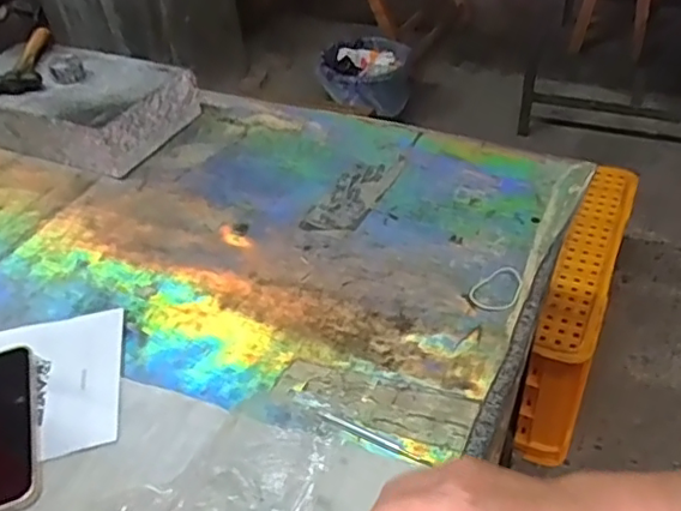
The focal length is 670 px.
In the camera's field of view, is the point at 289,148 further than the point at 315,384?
Yes

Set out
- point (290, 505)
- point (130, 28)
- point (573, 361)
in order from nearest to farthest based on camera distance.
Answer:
point (290, 505), point (573, 361), point (130, 28)

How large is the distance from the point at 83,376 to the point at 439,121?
1.428m

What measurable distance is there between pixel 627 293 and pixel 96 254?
1004mm

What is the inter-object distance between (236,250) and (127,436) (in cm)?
20.8

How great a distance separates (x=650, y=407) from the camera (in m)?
1.058

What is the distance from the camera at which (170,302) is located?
0.587 metres

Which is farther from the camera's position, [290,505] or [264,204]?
[264,204]

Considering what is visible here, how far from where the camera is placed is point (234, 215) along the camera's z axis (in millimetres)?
672

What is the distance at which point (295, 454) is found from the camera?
1.499 feet

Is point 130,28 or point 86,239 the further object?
point 130,28

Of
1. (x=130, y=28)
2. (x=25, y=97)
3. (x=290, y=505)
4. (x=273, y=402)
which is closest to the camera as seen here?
(x=290, y=505)

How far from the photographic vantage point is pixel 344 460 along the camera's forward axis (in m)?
0.457

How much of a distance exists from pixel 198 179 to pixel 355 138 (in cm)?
17.6

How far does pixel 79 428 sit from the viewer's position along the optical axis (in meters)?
0.489

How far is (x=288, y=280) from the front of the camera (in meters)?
0.598

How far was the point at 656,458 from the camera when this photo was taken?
100.5cm

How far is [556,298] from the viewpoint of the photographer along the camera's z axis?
0.933 m

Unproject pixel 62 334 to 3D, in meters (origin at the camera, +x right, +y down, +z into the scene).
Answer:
(-0.228, 0.066, 0.564)

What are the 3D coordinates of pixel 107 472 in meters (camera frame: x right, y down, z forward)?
(-0.159, 0.148, 0.459)

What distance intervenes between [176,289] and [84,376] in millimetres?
109

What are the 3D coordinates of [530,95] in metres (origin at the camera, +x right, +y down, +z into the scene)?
(0.451, -0.377, 1.586)

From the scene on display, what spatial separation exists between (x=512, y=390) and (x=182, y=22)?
139.1cm
